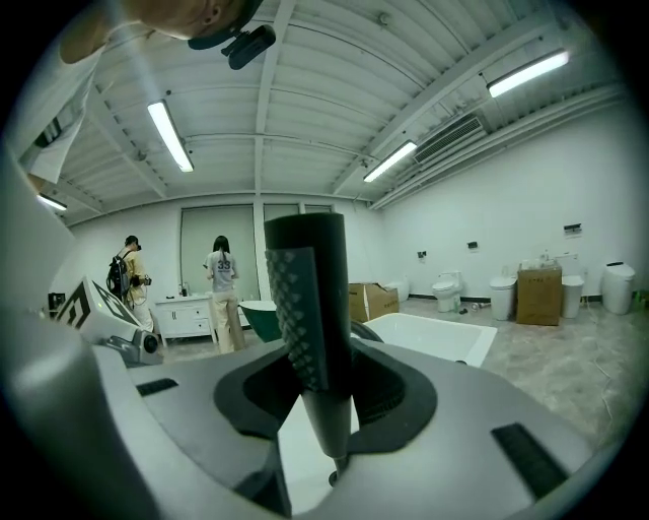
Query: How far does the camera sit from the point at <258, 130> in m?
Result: Estimated at 1.44 m.
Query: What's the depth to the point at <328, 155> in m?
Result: I'd estimate 2.39 m.
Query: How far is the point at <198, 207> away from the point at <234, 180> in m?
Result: My estimate is 1.00 m.
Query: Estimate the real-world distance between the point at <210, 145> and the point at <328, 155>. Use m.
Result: My estimate is 1.90 m.
